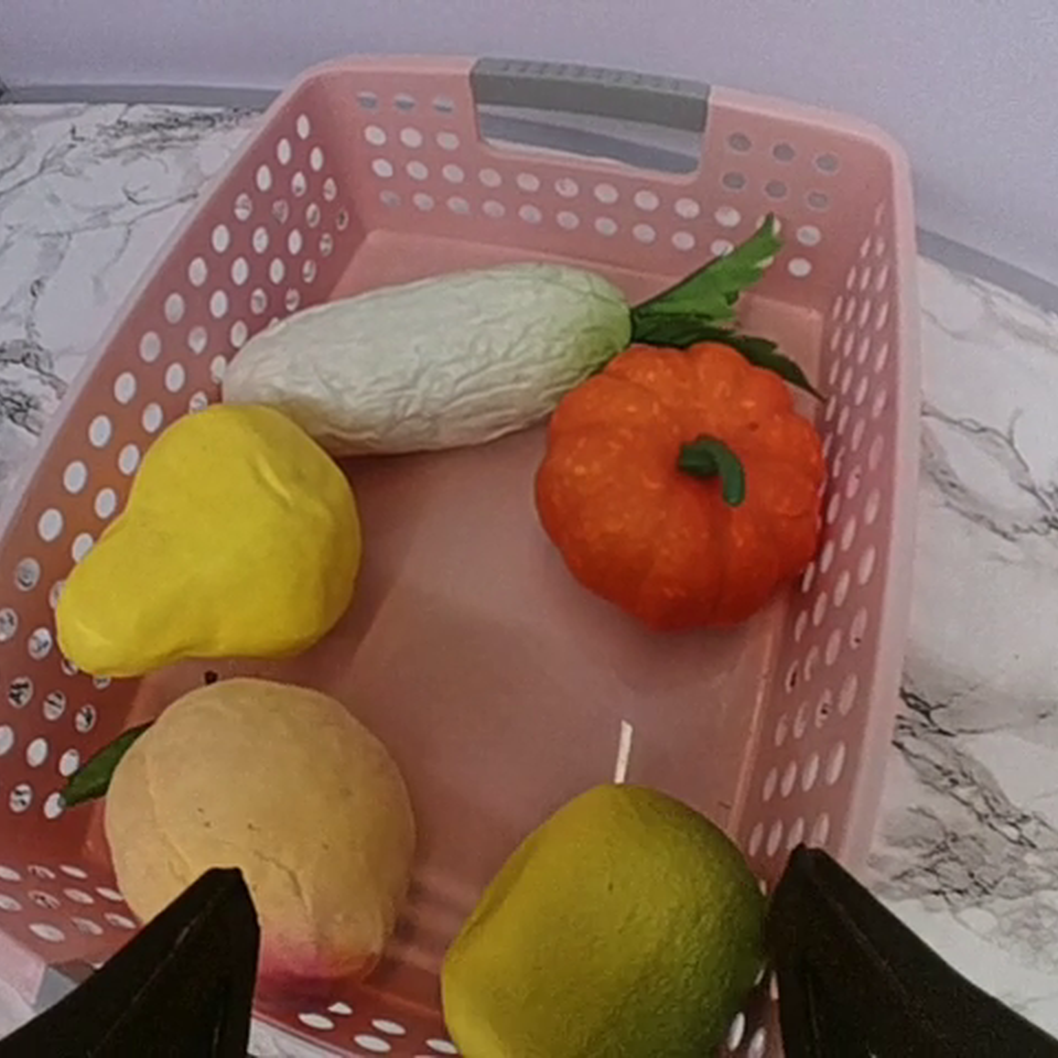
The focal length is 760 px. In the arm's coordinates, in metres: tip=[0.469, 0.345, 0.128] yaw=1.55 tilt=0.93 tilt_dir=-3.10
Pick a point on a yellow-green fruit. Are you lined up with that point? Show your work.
Yellow-green fruit: at (616, 926)
Going straight down, the gripper lands at: (533, 896)
Gap right in the image ≈ 0.016 m
Gap up in the image ≈ -0.007 m
Image right, in the arm's axes = (cos(yaw), sin(yaw)) = (cos(1.55), sin(1.55)) = (0.021, 1.000)
Image up, in the arm's axes = (-sin(yaw), cos(yaw)) = (-1.000, 0.021)
Move = gap right · image right + gap up · image up = 0.016 · (0.021, 1.000) + (-0.007) · (-1.000, 0.021) = (0.007, 0.016) m
New position = tip + move = (0.469, 0.345) + (0.007, 0.016) = (0.476, 0.361) m
Distance to move = √(0.007² + 0.016²) = 0.017 m
Lined up (within 0.02 m)? 0.017 < 0.02, so yes
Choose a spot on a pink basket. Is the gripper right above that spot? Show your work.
Pink basket: at (847, 441)
Going straight down, the gripper lands at: (533, 896)
Gap right in the image ≈ 0.091 m
Gap up in the image ≈ 0.112 m
Image right, in the arm's axes = (cos(yaw), sin(yaw)) = (cos(1.55), sin(1.55)) = (0.021, 1.000)
Image up, in the arm's axes = (-sin(yaw), cos(yaw)) = (-1.000, 0.021)
Move = gap right · image right + gap up · image up = 0.091 · (0.021, 1.000) + 0.112 · (-1.000, 0.021) = (-0.110, 0.093) m
New position = tip + move = (0.469, 0.345) + (-0.110, 0.093) = (0.359, 0.438) m
Distance to move = √((-0.110)² + 0.093²) = 0.144 m
Lined up (within 0.02 m)? 0.144 ≥ 0.02, so no
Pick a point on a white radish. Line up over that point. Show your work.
White radish: at (428, 353)
Going straight down, the gripper lands at: (533, 896)
Gap right in the image ≈ -0.027 m
Gap up in the image ≈ 0.145 m
Image right, in the arm's axes = (cos(yaw), sin(yaw)) = (cos(1.55), sin(1.55)) = (0.021, 1.000)
Image up, in the arm's axes = (-sin(yaw), cos(yaw)) = (-1.000, 0.021)
Move = gap right · image right + gap up · image up = -0.027 · (0.021, 1.000) + 0.145 · (-1.000, 0.021) = (-0.146, -0.024) m
New position = tip + move = (0.469, 0.345) + (-0.146, -0.024) = (0.323, 0.321) m
Distance to move = √((-0.146)² + (-0.024)²) = 0.148 m
Lined up before the move (within 0.02 m)? 0.148 ≥ 0.02, so no
